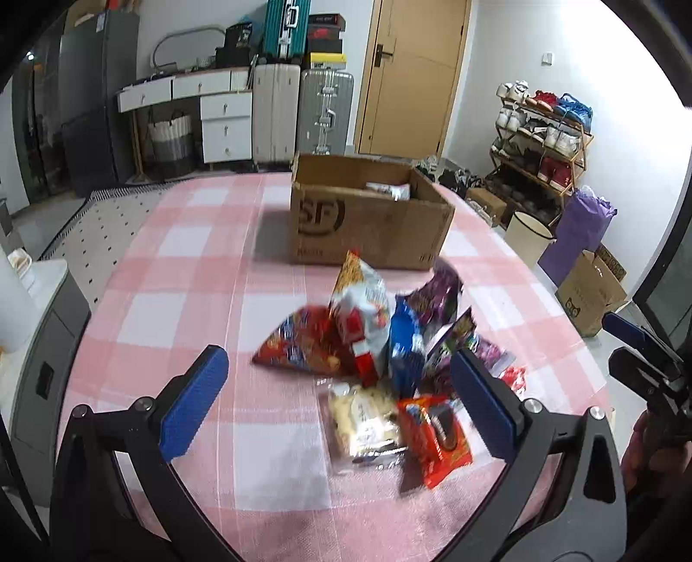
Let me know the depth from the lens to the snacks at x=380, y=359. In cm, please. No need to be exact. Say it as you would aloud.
twenty-five centimetres
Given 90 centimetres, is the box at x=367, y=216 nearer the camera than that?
yes
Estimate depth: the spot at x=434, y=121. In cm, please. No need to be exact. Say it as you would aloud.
two hundred sixty-two centimetres
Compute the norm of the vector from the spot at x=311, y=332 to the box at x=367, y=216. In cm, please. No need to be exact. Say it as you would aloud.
nineteen centimetres
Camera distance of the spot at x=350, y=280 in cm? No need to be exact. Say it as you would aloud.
twenty-seven centimetres
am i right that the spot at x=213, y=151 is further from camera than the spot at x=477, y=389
yes
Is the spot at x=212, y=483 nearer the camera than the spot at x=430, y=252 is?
yes
